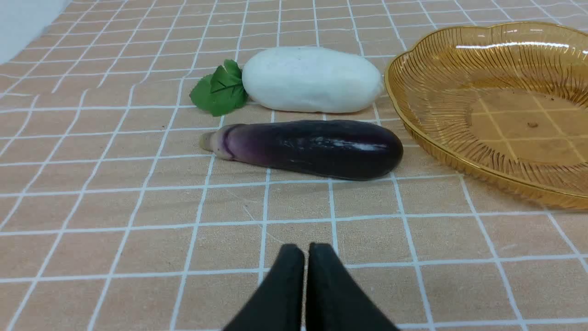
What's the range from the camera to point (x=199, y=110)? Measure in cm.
40.3 cm
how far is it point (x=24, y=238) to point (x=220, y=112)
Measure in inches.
7.3 in
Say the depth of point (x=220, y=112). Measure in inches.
15.4 in
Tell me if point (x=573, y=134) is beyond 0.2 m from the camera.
yes
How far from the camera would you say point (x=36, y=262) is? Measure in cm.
27.6 cm
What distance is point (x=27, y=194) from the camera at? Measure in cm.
32.5 cm
